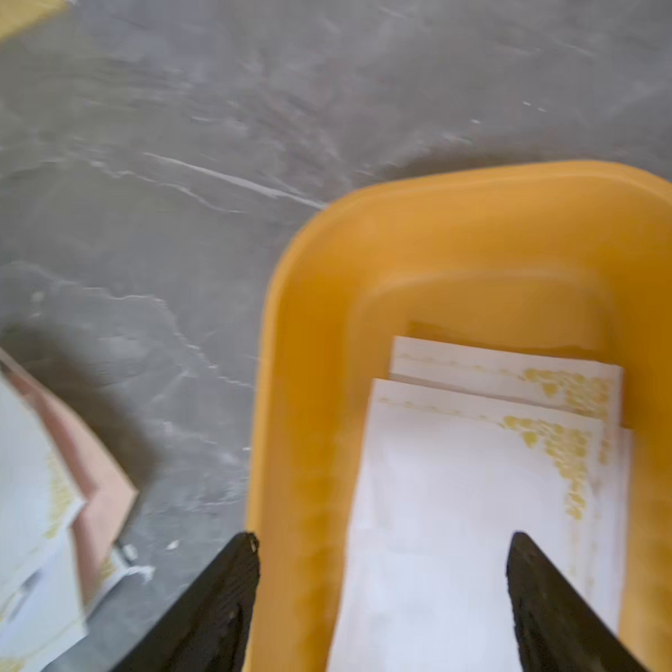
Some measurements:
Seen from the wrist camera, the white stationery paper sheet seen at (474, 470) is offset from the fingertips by 47 millimeters to the right.
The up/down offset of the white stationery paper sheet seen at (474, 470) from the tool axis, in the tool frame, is 43 millimeters down.
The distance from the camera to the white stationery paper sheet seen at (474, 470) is 178 millimeters.
